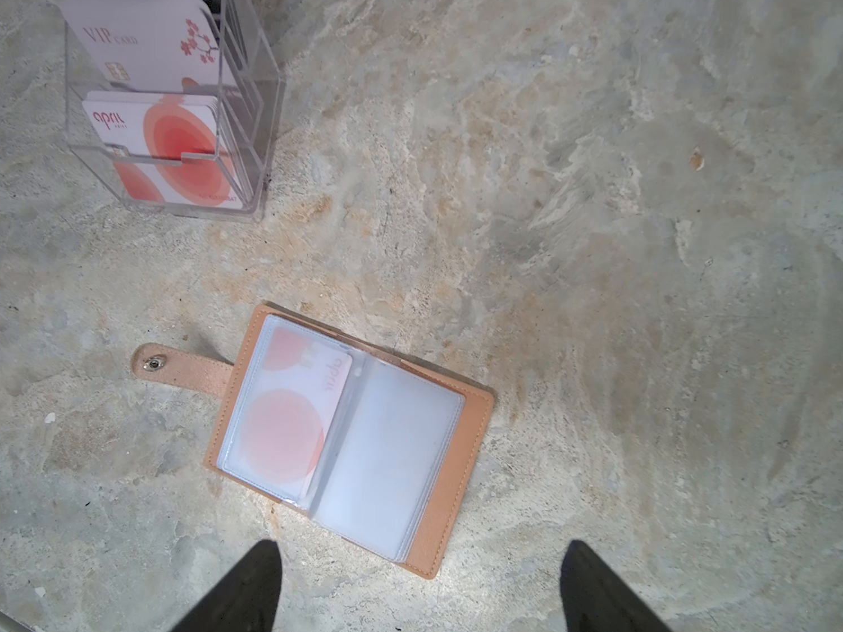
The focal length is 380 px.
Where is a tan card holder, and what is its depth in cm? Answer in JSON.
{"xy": [359, 448], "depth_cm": 23.2}
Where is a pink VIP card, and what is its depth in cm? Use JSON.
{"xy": [149, 44], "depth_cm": 21.0}
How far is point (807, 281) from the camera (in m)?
0.204
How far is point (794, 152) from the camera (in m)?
0.210
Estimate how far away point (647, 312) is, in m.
0.215
